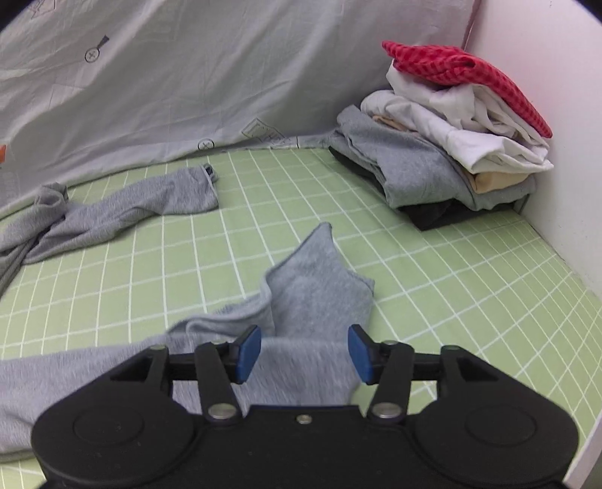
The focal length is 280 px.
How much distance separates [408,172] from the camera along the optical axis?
0.950 ft

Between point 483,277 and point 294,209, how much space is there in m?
0.255

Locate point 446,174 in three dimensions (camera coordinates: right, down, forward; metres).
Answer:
(0.167, -0.105, 0.296)

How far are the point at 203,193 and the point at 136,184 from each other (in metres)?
0.118

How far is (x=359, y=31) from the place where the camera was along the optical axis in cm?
34.3

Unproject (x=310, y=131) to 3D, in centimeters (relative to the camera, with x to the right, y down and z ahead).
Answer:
(0.5, -24.8, 49.1)

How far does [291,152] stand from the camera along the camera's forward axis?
480mm

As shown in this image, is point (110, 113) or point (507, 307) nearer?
point (507, 307)

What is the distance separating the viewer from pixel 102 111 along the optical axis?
13.14 inches

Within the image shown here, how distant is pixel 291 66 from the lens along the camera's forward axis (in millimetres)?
379

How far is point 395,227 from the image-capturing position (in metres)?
0.345

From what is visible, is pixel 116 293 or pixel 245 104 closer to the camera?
pixel 116 293

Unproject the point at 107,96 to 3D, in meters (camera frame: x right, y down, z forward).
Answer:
(-0.338, -0.280, 0.321)

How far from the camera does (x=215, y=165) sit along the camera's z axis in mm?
427

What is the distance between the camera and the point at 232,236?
30.8 centimetres

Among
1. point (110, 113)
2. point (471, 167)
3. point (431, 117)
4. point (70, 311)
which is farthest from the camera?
point (110, 113)

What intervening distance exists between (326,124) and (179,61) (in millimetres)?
296

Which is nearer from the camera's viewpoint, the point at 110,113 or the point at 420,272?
the point at 420,272

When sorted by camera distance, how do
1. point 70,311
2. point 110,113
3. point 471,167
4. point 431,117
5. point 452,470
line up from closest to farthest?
point 452,470, point 70,311, point 471,167, point 431,117, point 110,113

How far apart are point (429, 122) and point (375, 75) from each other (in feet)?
0.680

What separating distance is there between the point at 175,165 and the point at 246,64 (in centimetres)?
21.0

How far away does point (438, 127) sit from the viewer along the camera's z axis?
0.289m

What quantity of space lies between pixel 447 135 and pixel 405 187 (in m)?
0.090
